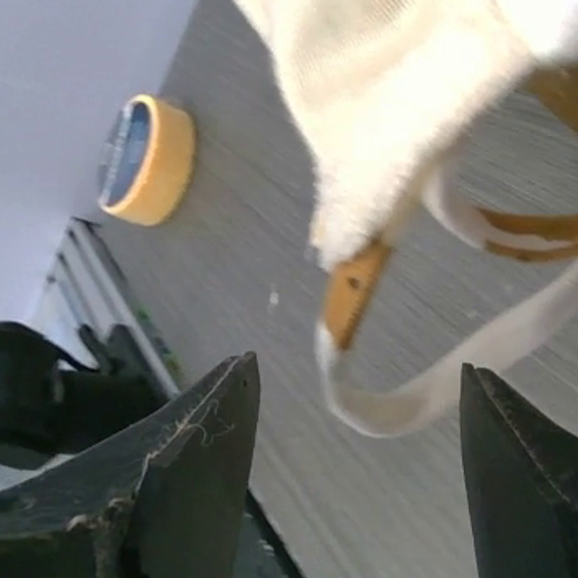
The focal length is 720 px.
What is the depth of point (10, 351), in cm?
47.3
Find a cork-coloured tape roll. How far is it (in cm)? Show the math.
Location: (148, 169)
Edge pixels: (130, 221), (168, 105)
Size in the image = √((168 - 130)² + (221 - 105)²) = 122 px
Real size ≈ 10.1 cm
Depth = focal length · real size / size in the image = 720 · 10.1 / 122 = 59.6 cm
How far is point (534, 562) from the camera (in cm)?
8.3
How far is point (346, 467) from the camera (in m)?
0.385
